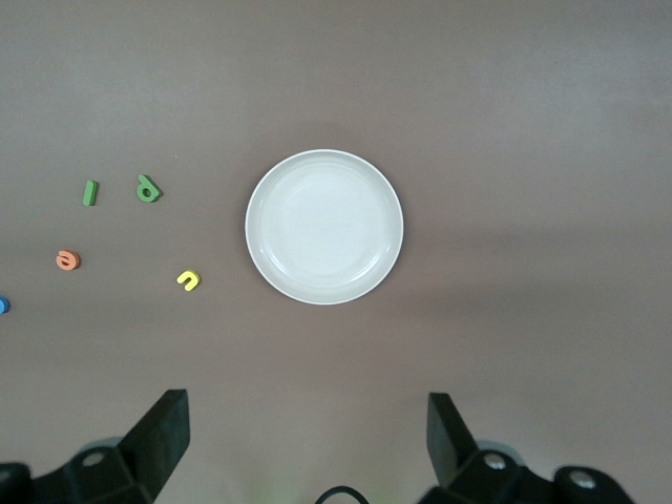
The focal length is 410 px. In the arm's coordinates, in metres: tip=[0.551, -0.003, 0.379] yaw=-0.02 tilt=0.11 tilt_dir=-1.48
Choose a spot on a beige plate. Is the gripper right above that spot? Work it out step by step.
Beige plate: pixel (323, 227)
Spot straight below the gripper: (323, 234)
Gap right in the image ≈ 0.001 m
Gap up in the image ≈ 0.010 m
Image right, in the arm's axes = (cos(yaw), sin(yaw)) = (cos(-0.02), sin(-0.02)) = (1.000, -0.020)
Image up, in the arm's axes = (-sin(yaw), cos(yaw)) = (0.020, 1.000)
Move = gap right × image right + gap up × image up = 0.001 × (1.000, -0.020) + 0.010 × (0.020, 1.000) = (0.001, 0.010) m
Target = tip + move = (0.551, -0.003) + (0.001, 0.010) = (0.552, 0.007) m
Length of the move = √(0.001² + 0.010²) = 0.010 m
Lined up (within 0.02 m)? 0.010 < 0.02, so yes
